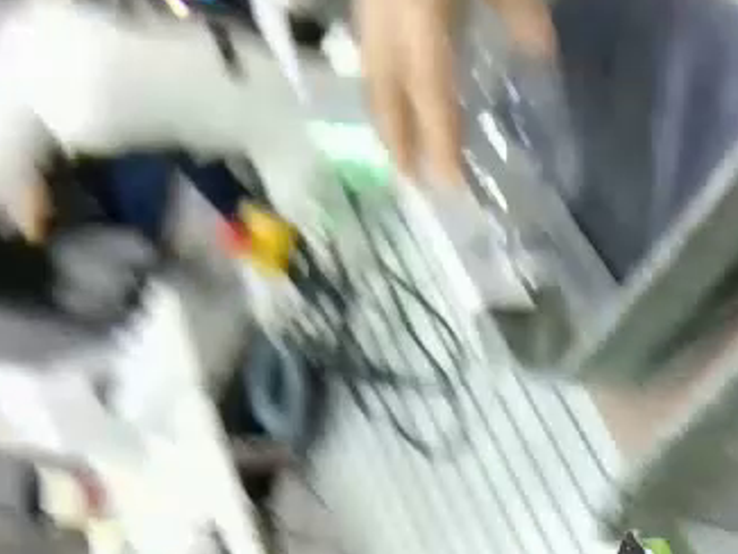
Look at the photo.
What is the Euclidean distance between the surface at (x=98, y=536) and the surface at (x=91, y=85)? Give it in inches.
32.4 inches.
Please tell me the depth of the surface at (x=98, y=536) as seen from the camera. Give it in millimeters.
1260 millimeters.
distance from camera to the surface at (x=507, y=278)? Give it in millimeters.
467 millimeters.
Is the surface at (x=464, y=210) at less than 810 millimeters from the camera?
Yes.
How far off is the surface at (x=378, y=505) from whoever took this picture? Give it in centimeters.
89.9 centimeters.
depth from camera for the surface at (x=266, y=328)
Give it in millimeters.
1054 millimeters.
